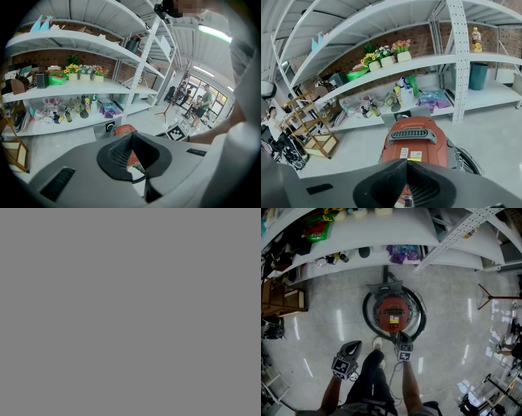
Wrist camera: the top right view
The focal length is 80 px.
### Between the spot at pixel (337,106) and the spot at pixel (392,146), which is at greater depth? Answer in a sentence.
Between the spot at pixel (392,146) and the spot at pixel (337,106), the one that lies farther from the camera is the spot at pixel (337,106).

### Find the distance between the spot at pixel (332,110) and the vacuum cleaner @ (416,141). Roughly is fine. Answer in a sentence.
The spot at pixel (332,110) and the vacuum cleaner @ (416,141) are 1.46 m apart.

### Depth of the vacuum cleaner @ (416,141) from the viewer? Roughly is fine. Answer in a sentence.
The picture puts the vacuum cleaner @ (416,141) at a depth of 0.23 m.

